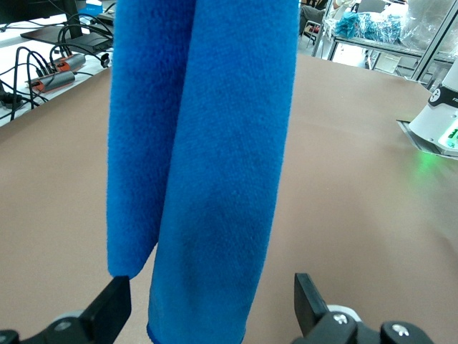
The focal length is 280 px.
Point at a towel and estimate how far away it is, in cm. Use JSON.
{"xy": [204, 67], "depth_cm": 10.7}
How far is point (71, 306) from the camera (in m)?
0.307
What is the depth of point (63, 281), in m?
0.328
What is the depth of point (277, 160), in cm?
11.6
